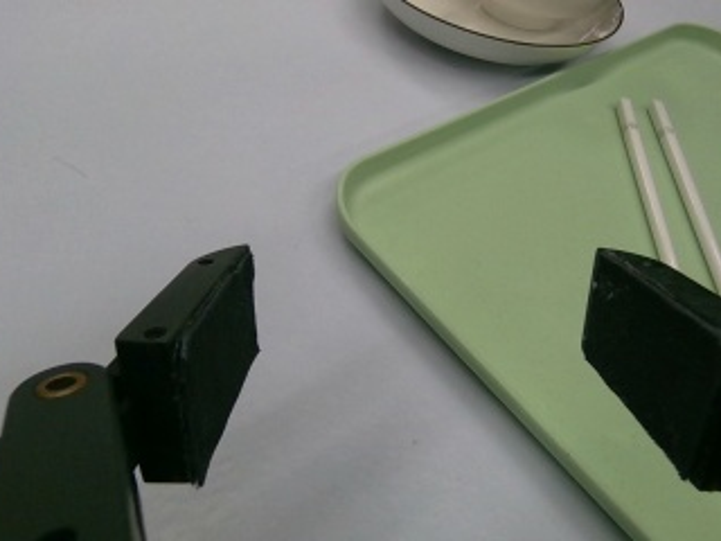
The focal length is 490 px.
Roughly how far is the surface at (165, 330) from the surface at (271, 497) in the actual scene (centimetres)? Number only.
9.9

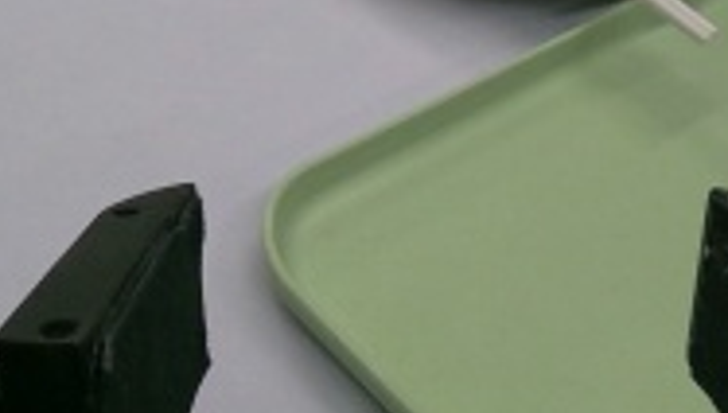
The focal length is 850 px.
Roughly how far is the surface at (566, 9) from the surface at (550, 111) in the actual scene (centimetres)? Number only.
7.1

